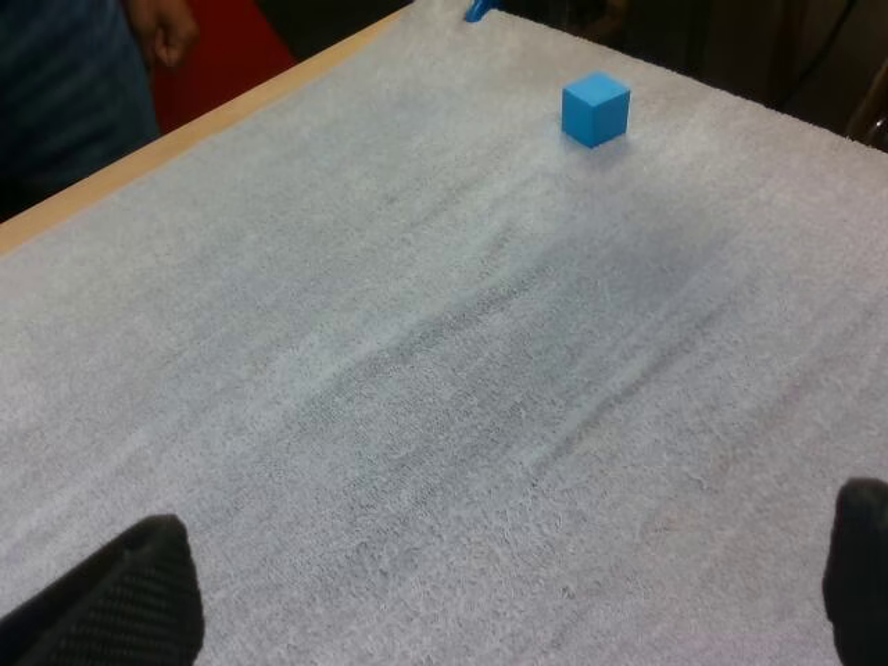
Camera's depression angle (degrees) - 46 degrees
